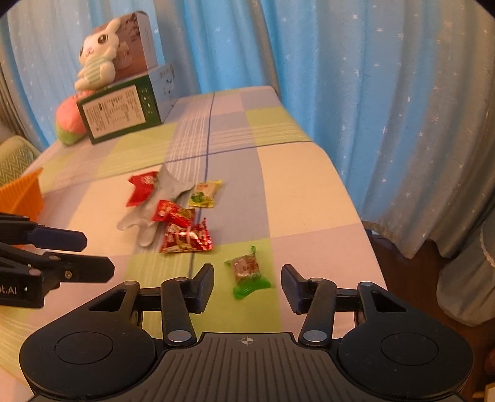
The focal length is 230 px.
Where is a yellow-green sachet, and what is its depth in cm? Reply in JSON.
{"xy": [204, 194], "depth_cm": 26.5}
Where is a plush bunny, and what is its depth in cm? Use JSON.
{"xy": [97, 58], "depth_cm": 36.5}
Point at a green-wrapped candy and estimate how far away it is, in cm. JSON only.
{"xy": [247, 272], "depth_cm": 18.4}
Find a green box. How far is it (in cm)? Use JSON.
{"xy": [119, 113], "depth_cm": 43.6}
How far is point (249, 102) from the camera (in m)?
0.51
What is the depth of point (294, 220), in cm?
23.7
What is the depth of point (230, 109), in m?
0.48
